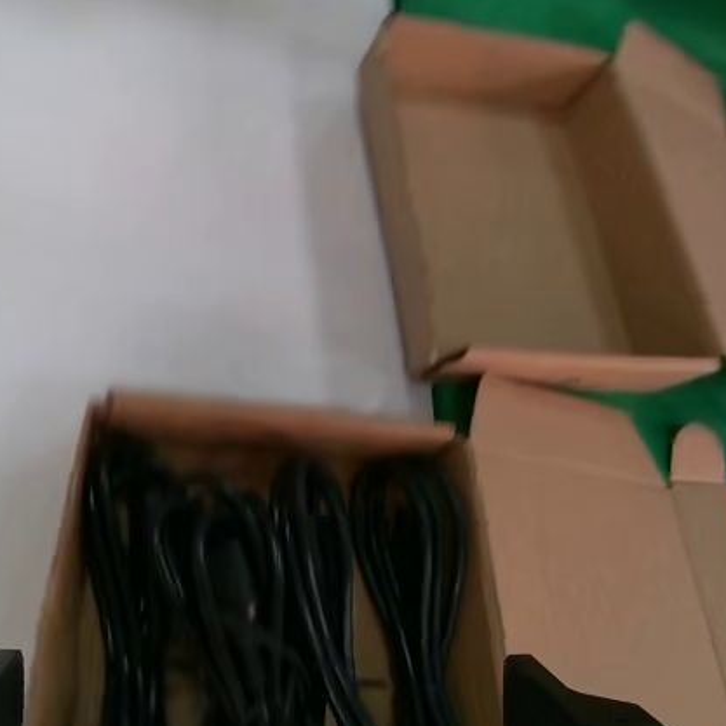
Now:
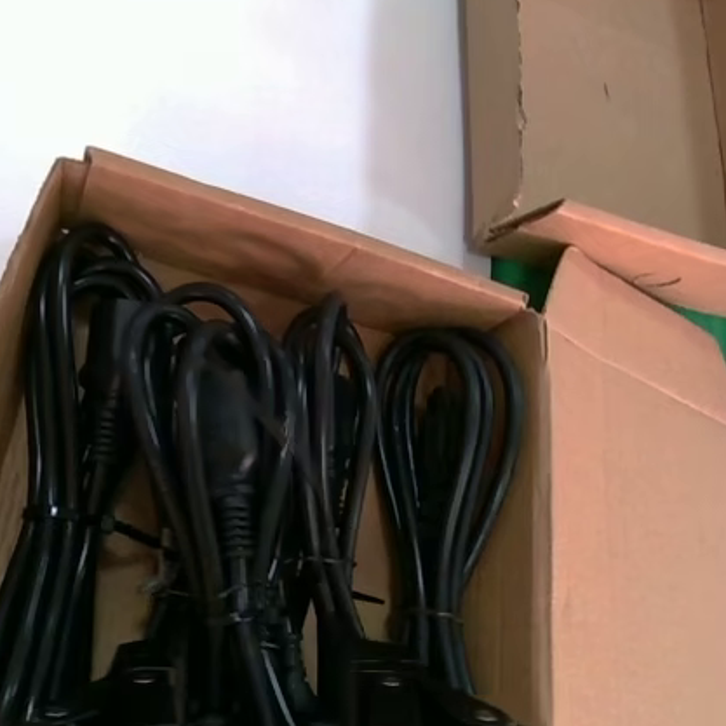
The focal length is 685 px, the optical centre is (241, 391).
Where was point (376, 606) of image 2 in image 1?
[381, 689]
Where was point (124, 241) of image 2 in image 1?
[142, 444]
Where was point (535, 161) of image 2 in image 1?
[451, 295]
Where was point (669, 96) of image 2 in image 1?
[554, 214]
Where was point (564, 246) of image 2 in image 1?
[480, 374]
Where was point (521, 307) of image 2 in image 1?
[451, 436]
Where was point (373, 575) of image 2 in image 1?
[374, 661]
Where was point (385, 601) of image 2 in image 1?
[387, 682]
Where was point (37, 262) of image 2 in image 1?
[84, 475]
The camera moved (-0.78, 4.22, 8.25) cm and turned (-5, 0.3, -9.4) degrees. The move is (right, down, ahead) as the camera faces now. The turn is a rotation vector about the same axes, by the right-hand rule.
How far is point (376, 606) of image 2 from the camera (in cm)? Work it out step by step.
Match in image 1: (381, 689)
Lens distortion: small
With the camera's turn undone = (381, 689) rotated by (5, -0.3, 9.4) degrees = (329, 638)
Disparity in x = 329 - 376 = -47 px
Pixels from centre = 329 - 241 = 88 px
Depth = (focal length * move right - pixels from centre * move ahead) / disparity = (685 * (-0.78) - 88 * 8.25) / (-47) = (-534.3 - 726) / (-47) = -1260.3 / (-47) = 26.8 cm
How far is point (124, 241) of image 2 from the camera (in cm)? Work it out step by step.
Match in image 1: (142, 444)
Lens distortion: small
With the camera's turn undone = (142, 444) rotated by (5, -0.3, 9.4) degrees = (136, 367)
Disparity in y = 367 - 241 = 126 px
Pixels from centre = 367 - 391 = -24 px
Depth = (focal length * move down - pixels from centre * move ahead) / disparity = (685 * 4.22 - (-24) * 8.25) / 126 = (2890.7 - (-198)) / 126 = 3088.7 / 126 = 24.5 cm
